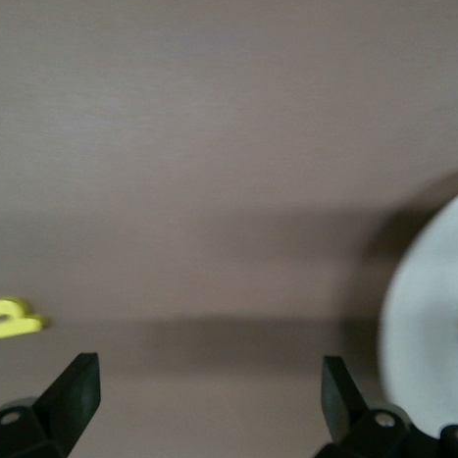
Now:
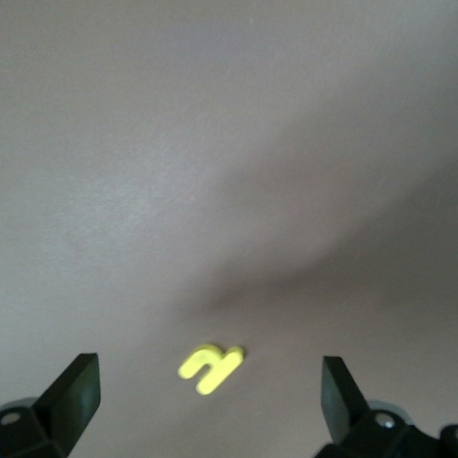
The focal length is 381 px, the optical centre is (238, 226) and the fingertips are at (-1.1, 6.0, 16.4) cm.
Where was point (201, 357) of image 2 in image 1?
[4, 307]
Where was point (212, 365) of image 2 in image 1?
[11, 317]
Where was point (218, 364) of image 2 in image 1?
[16, 320]
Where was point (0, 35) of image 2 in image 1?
out of view
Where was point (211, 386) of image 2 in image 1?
out of view
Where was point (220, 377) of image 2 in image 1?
[12, 330]
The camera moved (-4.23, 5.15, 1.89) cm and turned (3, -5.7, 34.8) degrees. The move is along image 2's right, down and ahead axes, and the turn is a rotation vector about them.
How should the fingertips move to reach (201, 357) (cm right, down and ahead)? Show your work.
In image 1: (4, 307)
Lens distortion: small
With the camera's turn undone = (4, 307) rotated by (-3, 5.7, -34.8) degrees = (137, 429)
Shift in y = 429 - 357 = 72 px
Pixels from centre = 429 - 226 = 203 px
Depth = (focal length · move down - pixels from centre · move ahead) / shift = (381 · 5.15 - 203 · 1.89) / 72 = (1962.15 - 383.67) / 72 = 1578.48 / 72 = 21.9 cm
Right of the camera = (x - centre x) · depth / focal length = (201 - 238) · 21.9 / 381 = -2.1 cm
Down from the camera = (y - centre y) · depth / focal length = (357 - 226) · 21.9 / 381 = 7.5 cm
Offset = (right, down, depth) - fingertips = (-2.1, 7.5, 21.9) - (-1.1, 6.0, 16.4) = (-1.0, 1.5, 5.5) cm
If I closed now, would that point be between the fingertips? no
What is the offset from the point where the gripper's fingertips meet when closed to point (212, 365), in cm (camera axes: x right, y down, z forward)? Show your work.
In image 1: (11, 317)
Lens distortion: small
With the camera's turn undone = (11, 317) rotated by (-3, 5.7, -34.8) degrees = (148, 434)
Shift in y = 434 - 365 = 69 px
Pixels from centre = 434 - 226 = 208 px
Depth = (focal length · move down - pixels from centre · move ahead) / shift = (381 · 5.15 - 208 · 1.89) / 69 = (1962.15 - 393.12) / 69 = 1569.03 / 69 = 22.7 cm
Right of the camera = (x - centre x) · depth / focal length = (212 - 238) · 22.7 / 381 = -1.5 cm
Down from the camera = (y - centre y) · depth / focal length = (365 - 226) · 22.7 / 381 = 8.3 cm
Offset = (right, down, depth) - fingertips = (-1.5, 8.3, 22.7) - (-1.1, 6.0, 16.4) = (-0.4, 2.3, 6.3) cm
If I closed now, would that point be between the fingertips? no
